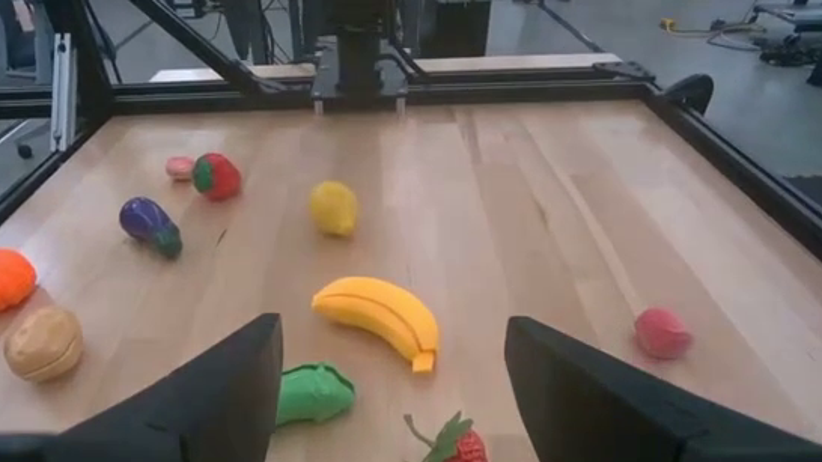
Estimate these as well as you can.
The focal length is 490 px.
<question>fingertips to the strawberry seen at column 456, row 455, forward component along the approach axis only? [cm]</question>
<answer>9.6 cm</answer>
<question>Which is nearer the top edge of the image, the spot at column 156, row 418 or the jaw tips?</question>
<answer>The jaw tips</answer>
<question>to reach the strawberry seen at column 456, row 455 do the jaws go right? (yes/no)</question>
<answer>Yes</answer>
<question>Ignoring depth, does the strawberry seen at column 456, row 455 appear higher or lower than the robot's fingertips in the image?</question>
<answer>Lower</answer>
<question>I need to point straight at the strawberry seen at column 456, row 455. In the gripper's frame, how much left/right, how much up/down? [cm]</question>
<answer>4.4 cm to the right, 11.5 cm down</answer>
